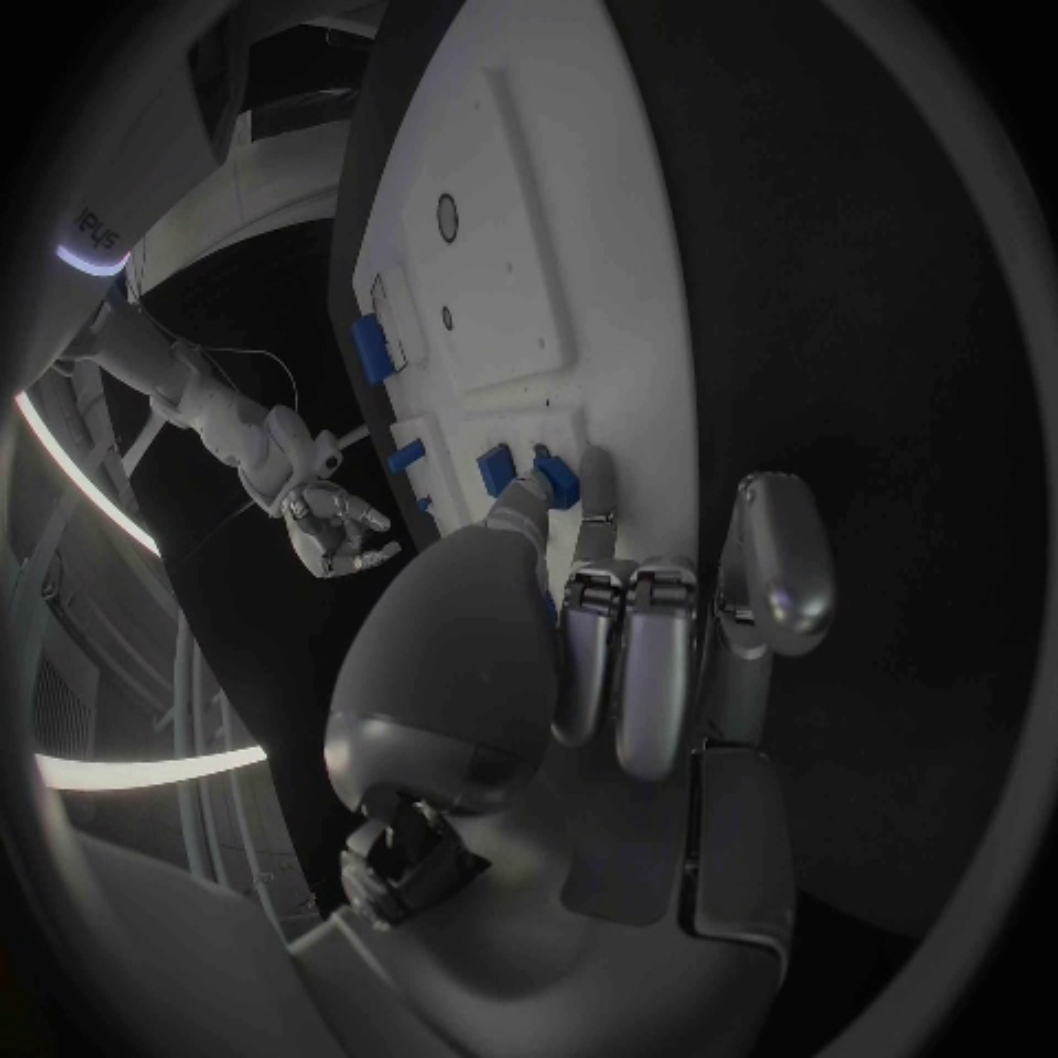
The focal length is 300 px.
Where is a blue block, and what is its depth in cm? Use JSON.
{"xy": [369, 336], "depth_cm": 26.0}
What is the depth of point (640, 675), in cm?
7.1
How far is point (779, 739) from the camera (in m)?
0.113
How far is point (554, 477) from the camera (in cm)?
13.9
